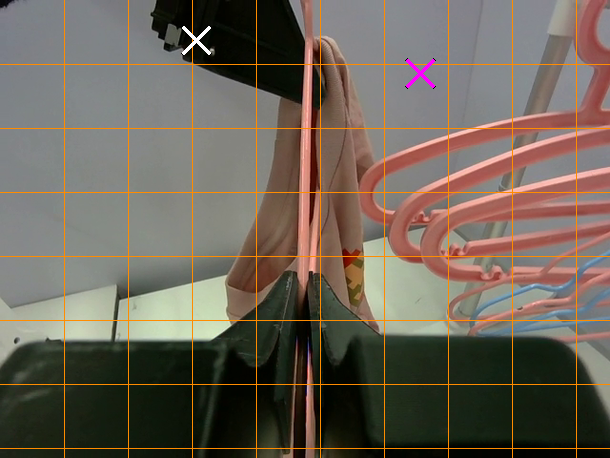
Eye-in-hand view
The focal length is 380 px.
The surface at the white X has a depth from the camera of 194 mm.
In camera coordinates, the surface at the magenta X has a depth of 688 mm.
